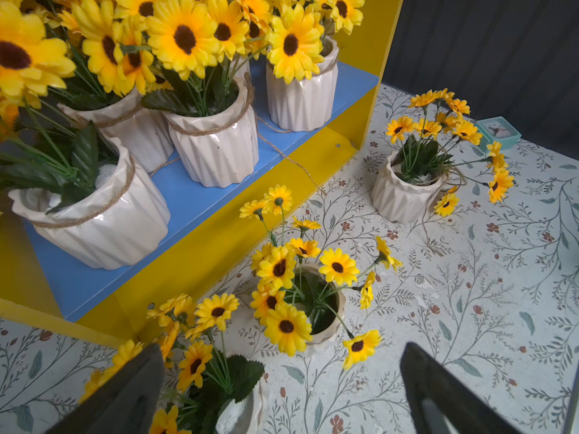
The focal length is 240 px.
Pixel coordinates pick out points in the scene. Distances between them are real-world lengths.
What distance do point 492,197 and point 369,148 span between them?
258 millimetres

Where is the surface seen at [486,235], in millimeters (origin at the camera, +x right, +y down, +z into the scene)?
(315, 27, 403)

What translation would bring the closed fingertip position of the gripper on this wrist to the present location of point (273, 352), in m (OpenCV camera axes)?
(-0.018, 0.113, 0.218)

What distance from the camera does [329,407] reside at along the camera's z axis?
0.28 m

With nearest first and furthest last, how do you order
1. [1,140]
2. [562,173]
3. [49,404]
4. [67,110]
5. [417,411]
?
[417,411] → [1,140] → [67,110] → [49,404] → [562,173]

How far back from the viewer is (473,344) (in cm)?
31.7

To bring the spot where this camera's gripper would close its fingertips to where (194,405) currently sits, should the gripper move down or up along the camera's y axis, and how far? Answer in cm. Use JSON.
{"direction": "down", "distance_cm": 11.4}

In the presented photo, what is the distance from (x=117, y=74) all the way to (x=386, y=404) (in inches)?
14.72

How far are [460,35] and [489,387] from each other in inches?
24.86

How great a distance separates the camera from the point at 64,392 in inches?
11.34

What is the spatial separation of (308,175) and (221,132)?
246mm

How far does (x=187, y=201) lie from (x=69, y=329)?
14.7cm

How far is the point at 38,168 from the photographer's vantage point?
0.17 meters

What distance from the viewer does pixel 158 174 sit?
0.931ft

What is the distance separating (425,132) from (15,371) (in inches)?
24.27

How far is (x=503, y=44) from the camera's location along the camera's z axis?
51.2 centimetres

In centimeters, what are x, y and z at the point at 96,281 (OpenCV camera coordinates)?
(-17.7, 5.5, 21.5)

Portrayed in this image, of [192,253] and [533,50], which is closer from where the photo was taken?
[192,253]

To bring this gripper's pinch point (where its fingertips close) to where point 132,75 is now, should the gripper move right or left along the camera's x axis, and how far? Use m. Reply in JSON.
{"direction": "left", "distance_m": 0.083}

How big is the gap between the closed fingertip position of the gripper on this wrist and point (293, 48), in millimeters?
168

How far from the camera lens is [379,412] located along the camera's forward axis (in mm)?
280

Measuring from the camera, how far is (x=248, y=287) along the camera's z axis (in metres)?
0.36

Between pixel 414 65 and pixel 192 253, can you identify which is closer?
pixel 192 253

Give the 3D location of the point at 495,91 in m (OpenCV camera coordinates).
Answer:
(0.461, -0.265, 0.565)

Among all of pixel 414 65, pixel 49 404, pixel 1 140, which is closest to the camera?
pixel 1 140

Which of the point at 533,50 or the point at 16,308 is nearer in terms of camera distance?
the point at 16,308

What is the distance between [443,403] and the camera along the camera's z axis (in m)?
0.07
